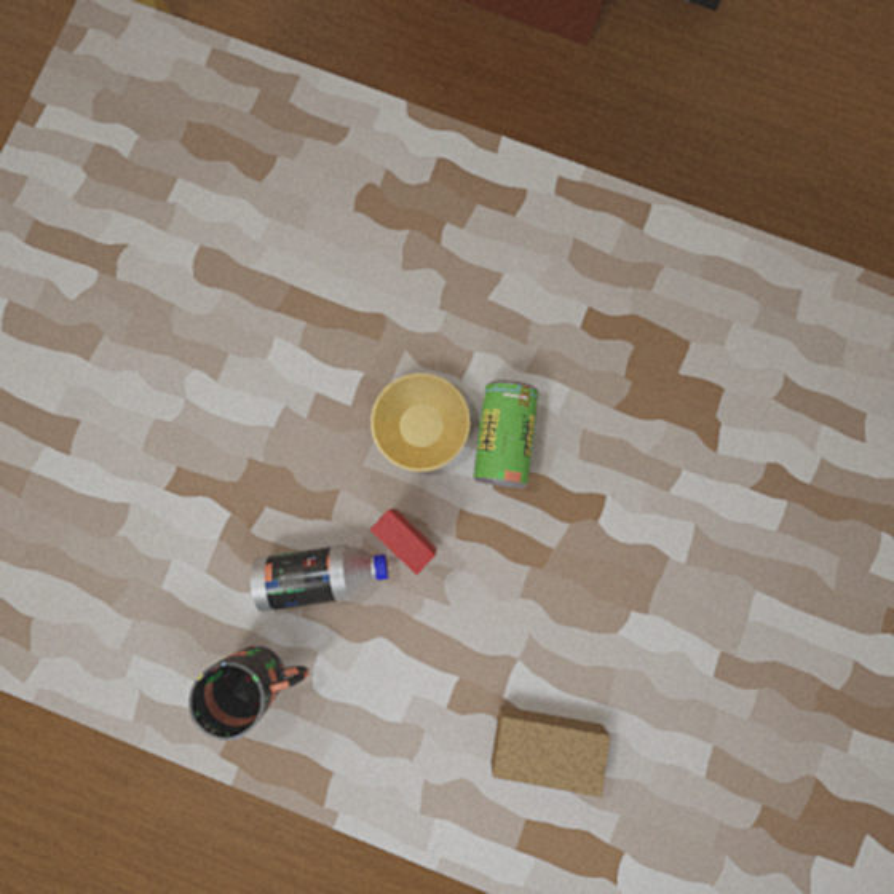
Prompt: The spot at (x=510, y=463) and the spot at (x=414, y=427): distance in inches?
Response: 5.4 inches

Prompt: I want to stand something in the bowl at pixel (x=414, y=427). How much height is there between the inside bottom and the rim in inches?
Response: 1.2 inches

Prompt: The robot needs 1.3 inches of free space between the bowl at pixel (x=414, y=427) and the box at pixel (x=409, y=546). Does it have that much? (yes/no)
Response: Yes

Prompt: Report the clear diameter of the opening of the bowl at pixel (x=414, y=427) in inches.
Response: 4.5 inches

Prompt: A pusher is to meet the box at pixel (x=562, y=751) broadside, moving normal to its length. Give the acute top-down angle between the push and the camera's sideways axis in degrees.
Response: 81°

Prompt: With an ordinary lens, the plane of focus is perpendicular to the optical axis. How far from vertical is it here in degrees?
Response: 84°

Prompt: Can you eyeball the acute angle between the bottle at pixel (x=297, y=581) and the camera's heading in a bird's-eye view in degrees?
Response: 81°

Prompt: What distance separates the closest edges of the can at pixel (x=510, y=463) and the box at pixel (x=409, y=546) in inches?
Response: 3.6 inches

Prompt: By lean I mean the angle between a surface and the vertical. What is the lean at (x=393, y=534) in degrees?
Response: 90°

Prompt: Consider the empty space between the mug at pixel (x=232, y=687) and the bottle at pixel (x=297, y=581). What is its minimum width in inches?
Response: 1.7 inches

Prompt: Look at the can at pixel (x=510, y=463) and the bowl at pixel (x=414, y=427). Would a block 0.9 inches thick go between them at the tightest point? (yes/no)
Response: No

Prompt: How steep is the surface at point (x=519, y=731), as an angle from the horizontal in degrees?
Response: 0°

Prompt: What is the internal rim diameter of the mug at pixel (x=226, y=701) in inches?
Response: 2.9 inches

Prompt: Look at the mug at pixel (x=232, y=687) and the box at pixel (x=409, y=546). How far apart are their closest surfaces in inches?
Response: 6.6 inches

